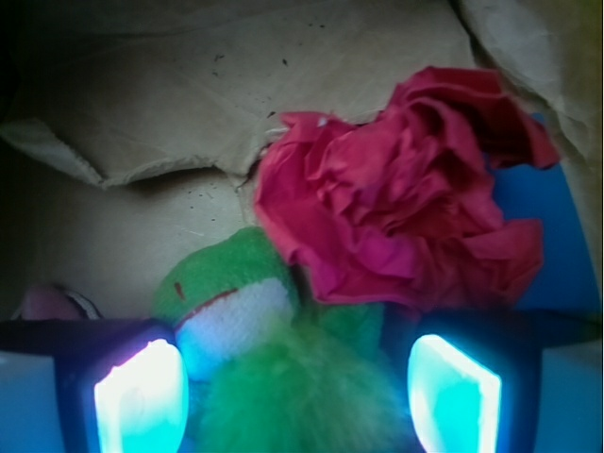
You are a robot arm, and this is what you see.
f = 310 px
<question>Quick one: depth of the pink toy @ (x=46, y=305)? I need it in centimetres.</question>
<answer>8.7 centimeters</answer>
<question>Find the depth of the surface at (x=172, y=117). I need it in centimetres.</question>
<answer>9.8 centimeters</answer>
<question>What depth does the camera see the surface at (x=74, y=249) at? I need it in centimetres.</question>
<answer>9.8 centimeters</answer>
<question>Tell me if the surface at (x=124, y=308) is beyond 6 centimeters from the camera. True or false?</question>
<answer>true</answer>
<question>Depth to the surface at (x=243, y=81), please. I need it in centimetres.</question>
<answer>10.4 centimeters</answer>
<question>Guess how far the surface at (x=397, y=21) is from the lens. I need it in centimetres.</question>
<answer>10.2 centimeters</answer>
